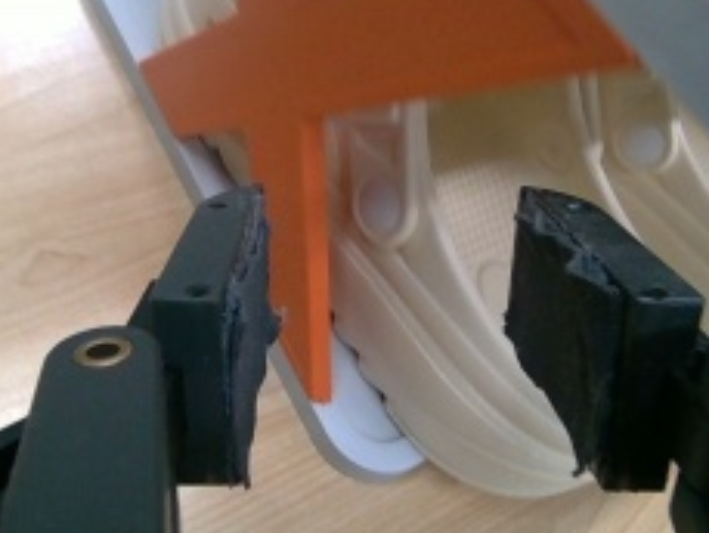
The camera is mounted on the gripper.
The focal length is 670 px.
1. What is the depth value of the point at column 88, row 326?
Roughly 21.0cm
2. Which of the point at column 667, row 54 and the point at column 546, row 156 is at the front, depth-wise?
The point at column 667, row 54
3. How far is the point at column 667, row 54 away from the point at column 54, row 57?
Roughly 23.6cm
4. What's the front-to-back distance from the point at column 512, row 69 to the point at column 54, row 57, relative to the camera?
Roughly 14.4cm
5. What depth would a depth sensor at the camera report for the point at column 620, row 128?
Roughly 24.3cm
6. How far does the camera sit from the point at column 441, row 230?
Roughly 18.5cm
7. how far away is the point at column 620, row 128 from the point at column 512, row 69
Roughly 15.1cm
